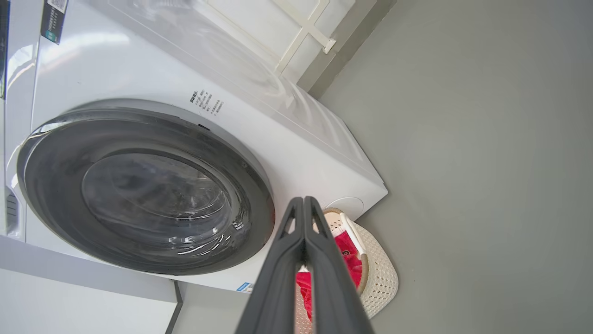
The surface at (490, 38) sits 53 centimetres from the camera.
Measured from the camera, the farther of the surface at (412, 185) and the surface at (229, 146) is the surface at (412, 185).
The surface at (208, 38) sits 51 centimetres from the camera.
